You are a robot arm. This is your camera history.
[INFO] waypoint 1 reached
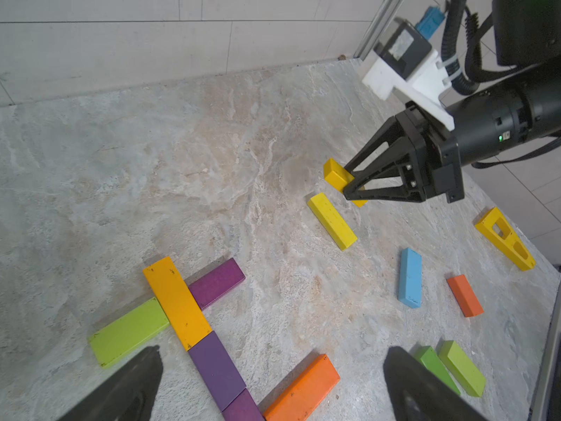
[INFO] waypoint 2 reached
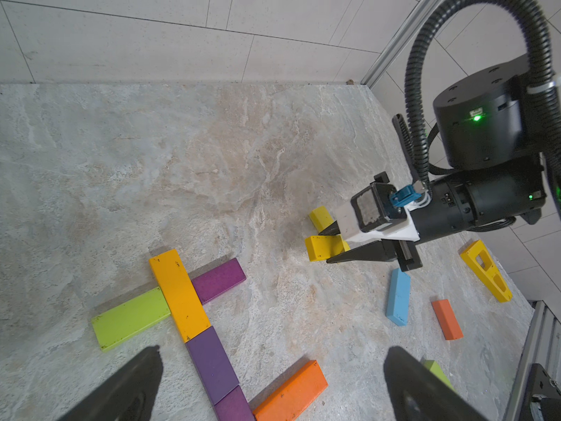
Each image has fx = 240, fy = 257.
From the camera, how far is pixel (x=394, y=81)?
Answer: About 69.1 centimetres.
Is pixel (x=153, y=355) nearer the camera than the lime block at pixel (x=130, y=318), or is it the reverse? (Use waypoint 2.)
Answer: Pixel (x=153, y=355) is nearer.
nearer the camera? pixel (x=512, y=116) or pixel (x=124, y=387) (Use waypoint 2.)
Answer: It's pixel (x=124, y=387).
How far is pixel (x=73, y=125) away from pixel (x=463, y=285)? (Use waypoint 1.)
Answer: That's roughly 60.2 centimetres.
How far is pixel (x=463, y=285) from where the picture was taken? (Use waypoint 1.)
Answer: 38.0 centimetres.
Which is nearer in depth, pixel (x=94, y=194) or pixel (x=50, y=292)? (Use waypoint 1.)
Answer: Pixel (x=50, y=292).
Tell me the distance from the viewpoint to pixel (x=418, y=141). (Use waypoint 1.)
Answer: Close to 23.4 centimetres.
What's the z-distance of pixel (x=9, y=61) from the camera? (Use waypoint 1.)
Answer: Around 27.7 centimetres.
